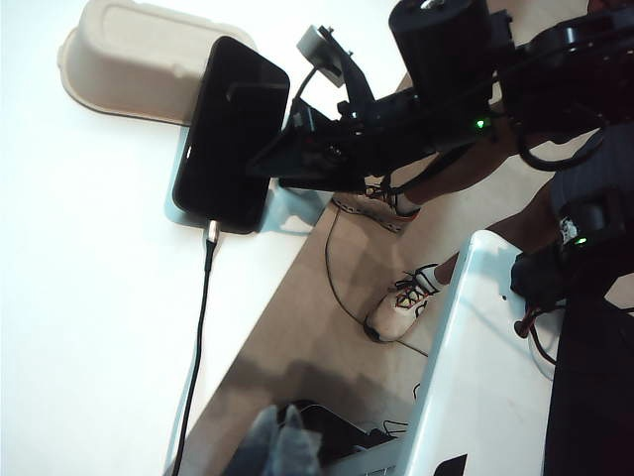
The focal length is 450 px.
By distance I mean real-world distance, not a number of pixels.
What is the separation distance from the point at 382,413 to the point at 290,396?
0.809ft

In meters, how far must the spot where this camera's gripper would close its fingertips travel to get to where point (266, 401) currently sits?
0.990

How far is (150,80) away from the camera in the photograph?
397 mm

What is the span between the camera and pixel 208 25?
1.423 feet

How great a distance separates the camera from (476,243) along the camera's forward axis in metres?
0.525

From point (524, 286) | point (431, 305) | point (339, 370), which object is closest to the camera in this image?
point (524, 286)

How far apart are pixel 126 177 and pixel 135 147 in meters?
0.033

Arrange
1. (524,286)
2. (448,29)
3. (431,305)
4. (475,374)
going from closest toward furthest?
(448,29) → (475,374) → (524,286) → (431,305)

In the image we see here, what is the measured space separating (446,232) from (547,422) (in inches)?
42.38

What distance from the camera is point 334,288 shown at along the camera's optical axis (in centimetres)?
122.3

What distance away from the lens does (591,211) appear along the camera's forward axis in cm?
41.0

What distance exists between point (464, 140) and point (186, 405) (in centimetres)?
27.3

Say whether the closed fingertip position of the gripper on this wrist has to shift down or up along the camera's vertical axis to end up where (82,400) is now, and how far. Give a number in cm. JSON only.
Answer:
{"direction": "down", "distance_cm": 7.0}

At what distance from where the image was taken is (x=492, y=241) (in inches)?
21.19

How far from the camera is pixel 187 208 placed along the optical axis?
371 mm

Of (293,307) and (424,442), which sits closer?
(424,442)

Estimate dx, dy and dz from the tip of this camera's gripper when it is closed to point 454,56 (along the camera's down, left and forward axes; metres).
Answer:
(-0.151, -0.088, 0.183)

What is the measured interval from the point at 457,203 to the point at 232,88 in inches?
50.91

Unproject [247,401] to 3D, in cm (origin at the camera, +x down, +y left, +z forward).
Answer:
(36.0, 17.4, 100.4)

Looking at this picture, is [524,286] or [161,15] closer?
[161,15]

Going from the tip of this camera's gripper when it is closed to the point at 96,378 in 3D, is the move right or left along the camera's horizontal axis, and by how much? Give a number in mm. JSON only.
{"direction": "left", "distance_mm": 149}

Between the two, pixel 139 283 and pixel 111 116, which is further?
pixel 111 116

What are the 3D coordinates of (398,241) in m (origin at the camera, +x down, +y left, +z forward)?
(0.007, -0.227, 1.389)

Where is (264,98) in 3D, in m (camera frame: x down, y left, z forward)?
(-0.132, 0.057, 0.423)

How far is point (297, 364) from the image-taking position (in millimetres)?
1087

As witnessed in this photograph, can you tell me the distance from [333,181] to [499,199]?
146.4cm

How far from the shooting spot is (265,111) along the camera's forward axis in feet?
1.389
